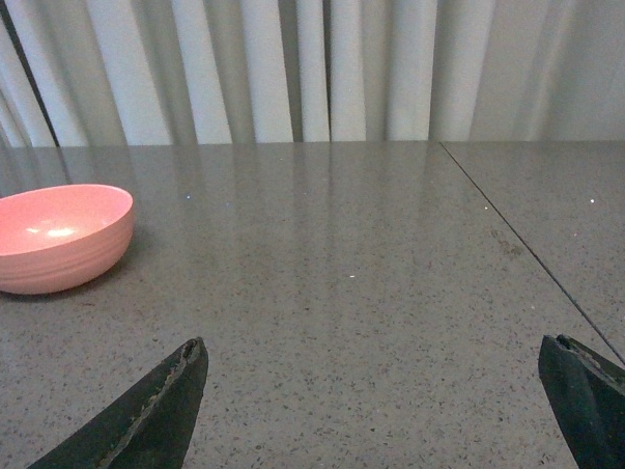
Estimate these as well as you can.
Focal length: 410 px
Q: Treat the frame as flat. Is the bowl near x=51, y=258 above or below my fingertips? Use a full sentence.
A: The bowl near x=51, y=258 appears above the fingertips in the frame.
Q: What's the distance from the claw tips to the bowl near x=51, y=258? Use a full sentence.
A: Measured at the fingertips, my distance to the bowl is 10.4 inches.
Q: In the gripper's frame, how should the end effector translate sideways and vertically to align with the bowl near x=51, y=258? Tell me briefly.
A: You'd move 7.7 inches to the left and 2.8 inches down.
